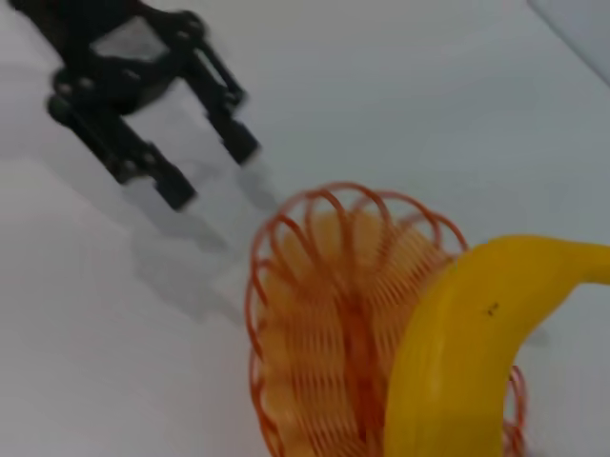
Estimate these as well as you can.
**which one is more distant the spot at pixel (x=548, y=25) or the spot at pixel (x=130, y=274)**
spot at pixel (x=548, y=25)

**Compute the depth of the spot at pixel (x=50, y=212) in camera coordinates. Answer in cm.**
34

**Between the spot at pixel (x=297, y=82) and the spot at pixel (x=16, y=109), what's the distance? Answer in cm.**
20

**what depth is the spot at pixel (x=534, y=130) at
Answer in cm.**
44

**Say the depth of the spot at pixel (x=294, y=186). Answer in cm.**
37

